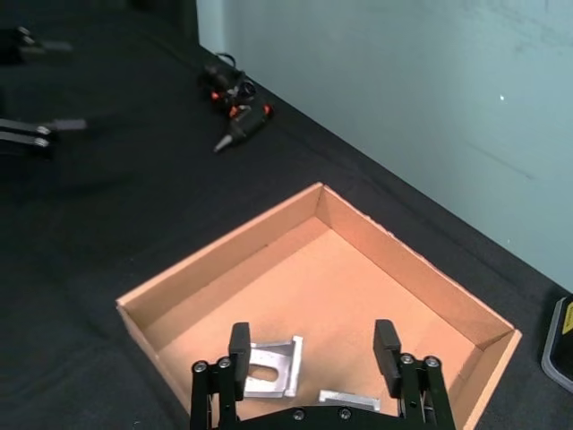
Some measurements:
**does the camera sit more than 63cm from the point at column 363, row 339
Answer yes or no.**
no

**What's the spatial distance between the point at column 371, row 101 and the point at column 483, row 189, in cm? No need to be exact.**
Around 28cm, point to point.

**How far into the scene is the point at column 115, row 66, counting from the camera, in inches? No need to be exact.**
That's 20in.

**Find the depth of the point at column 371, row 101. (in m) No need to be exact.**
That's 0.72m.

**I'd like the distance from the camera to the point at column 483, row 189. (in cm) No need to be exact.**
I'd estimate 63cm.

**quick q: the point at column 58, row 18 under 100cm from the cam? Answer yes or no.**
yes

